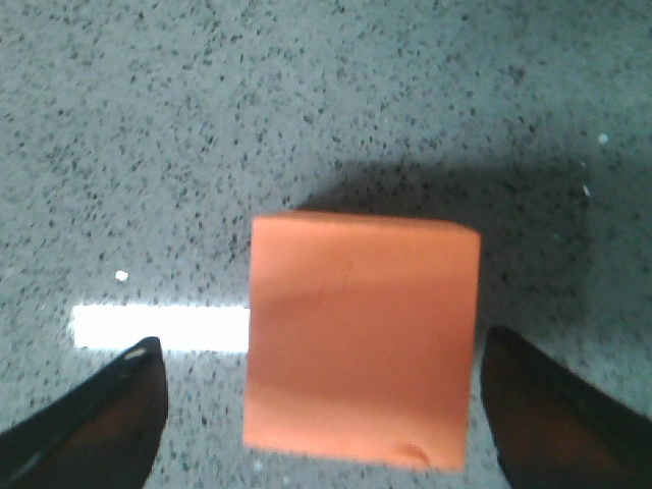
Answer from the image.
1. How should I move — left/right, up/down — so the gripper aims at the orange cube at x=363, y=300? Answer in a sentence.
The in-plane displacement between the gripper axis and the orange cube at x=363, y=300 amounts to 0.008 metres to the right and 0.008 metres up.
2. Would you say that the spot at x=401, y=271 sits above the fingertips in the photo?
Yes.
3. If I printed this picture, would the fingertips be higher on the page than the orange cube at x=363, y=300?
No.
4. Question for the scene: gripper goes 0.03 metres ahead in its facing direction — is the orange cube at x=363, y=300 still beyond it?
no
